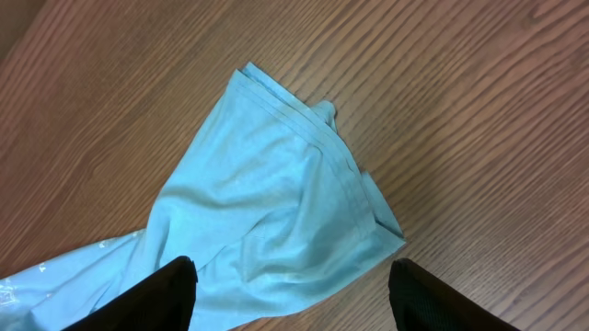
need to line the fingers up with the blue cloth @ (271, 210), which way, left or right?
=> That's left.
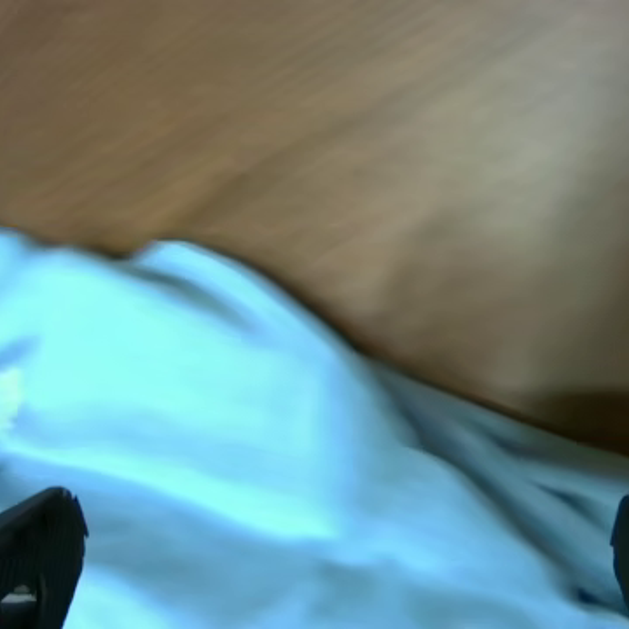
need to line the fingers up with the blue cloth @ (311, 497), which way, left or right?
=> That's left.
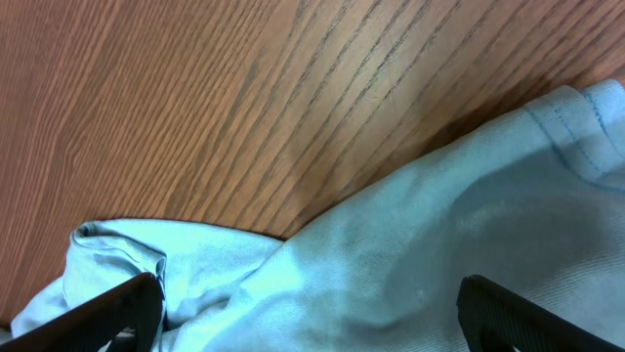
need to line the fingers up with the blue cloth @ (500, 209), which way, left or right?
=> That's right.
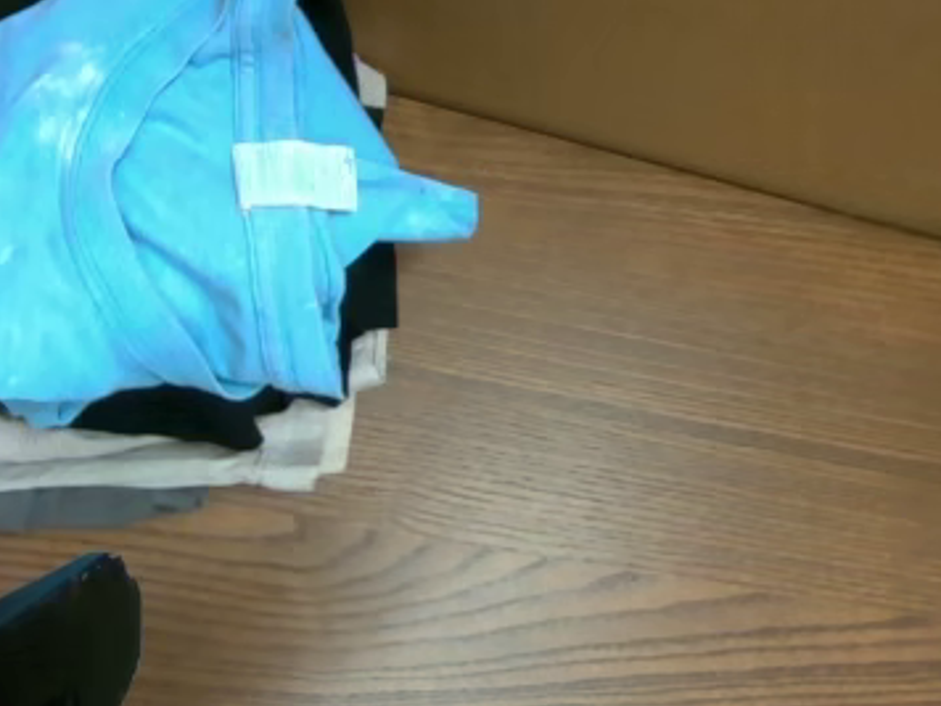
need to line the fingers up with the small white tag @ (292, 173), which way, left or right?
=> That's left.
